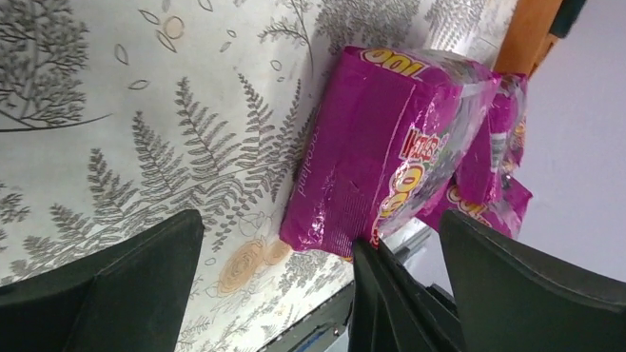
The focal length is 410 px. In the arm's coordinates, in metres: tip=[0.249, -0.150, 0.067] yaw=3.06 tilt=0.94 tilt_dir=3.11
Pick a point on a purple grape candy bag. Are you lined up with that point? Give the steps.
Purple grape candy bag: at (381, 158)
Where the gripper would land if it went straight down: (211, 144)
Gap right in the picture ~ 0.061 m
Gap up in the picture ~ -0.030 m
Picture right, in the arm's axes = (cos(yaw), sin(yaw)) = (cos(3.06), sin(3.06)) = (-0.997, 0.082)
Picture up, in the arm's axes = (-sin(yaw), cos(yaw)) = (-0.082, -0.997)
Move = gap right * picture right + gap up * picture up = 0.061 * (-0.997, 0.082) + (-0.030) * (-0.082, -0.997) = (-0.058, 0.035) m
Target = tip + move = (0.249, -0.150) + (-0.058, 0.035) = (0.191, -0.115) m
Distance to move = sqrt((-0.058)**2 + 0.035**2) = 0.068 m
Lined up (within 0.02 m)? 0.068 >= 0.02, so no
